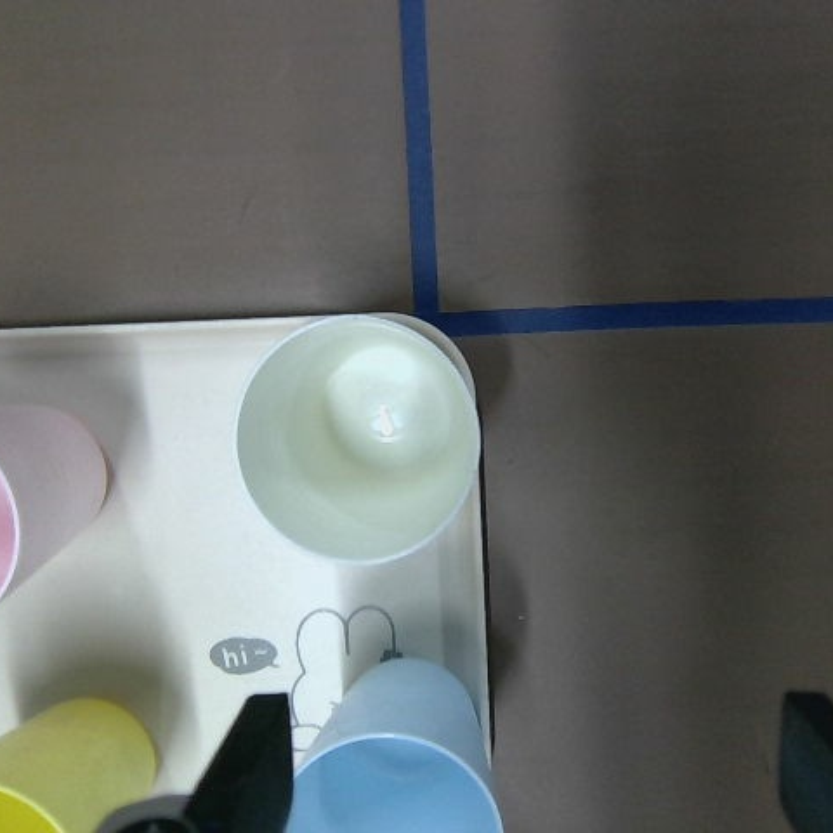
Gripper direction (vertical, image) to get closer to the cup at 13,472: up.
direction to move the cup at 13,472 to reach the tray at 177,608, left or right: right
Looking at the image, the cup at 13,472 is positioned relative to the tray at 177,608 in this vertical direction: up.
